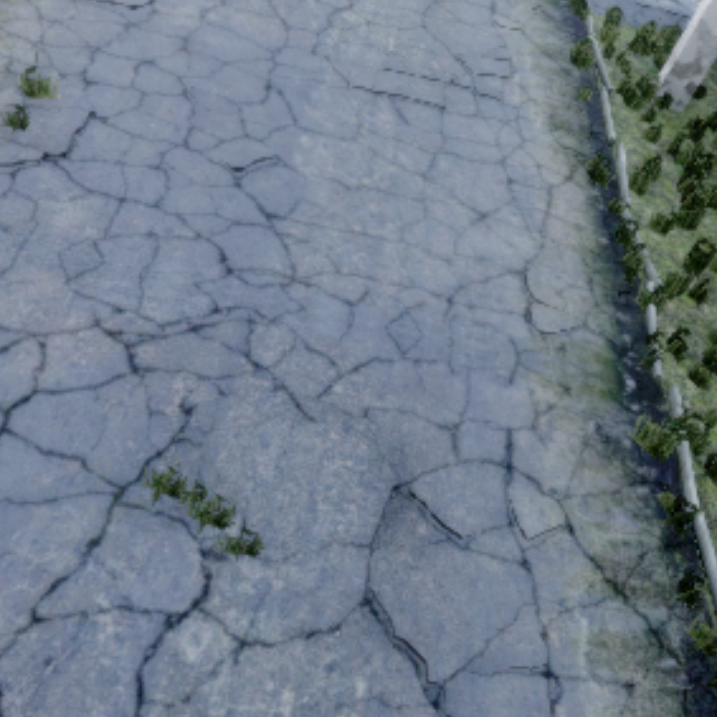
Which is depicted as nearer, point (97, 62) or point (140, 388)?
point (140, 388)

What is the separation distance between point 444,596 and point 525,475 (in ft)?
4.75

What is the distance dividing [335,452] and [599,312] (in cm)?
374

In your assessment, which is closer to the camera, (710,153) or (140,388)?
(140,388)

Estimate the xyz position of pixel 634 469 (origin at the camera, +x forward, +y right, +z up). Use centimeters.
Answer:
(797, 275, -107)

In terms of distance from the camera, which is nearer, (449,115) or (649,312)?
(649,312)

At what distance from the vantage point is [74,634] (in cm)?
613

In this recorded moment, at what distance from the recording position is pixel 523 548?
7.20m

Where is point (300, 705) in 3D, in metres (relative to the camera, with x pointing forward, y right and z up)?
(6.14, -0.32, -2.27)

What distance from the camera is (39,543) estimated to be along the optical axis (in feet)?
21.0

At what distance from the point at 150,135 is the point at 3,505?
4.35m

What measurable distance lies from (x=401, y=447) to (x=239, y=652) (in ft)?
6.91

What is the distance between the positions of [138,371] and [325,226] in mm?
2631

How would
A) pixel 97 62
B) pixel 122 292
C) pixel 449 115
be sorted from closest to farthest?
1. pixel 122 292
2. pixel 97 62
3. pixel 449 115

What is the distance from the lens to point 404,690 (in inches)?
247

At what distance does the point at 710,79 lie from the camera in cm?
1382

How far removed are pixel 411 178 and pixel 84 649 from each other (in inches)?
236

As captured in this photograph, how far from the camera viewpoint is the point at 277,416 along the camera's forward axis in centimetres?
742

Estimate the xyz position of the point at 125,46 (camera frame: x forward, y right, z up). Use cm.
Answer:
(998, -280, 385)

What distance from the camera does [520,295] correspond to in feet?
29.7

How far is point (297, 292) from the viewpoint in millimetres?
8301

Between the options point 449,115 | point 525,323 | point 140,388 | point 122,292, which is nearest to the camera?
point 140,388

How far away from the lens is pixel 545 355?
8586 millimetres
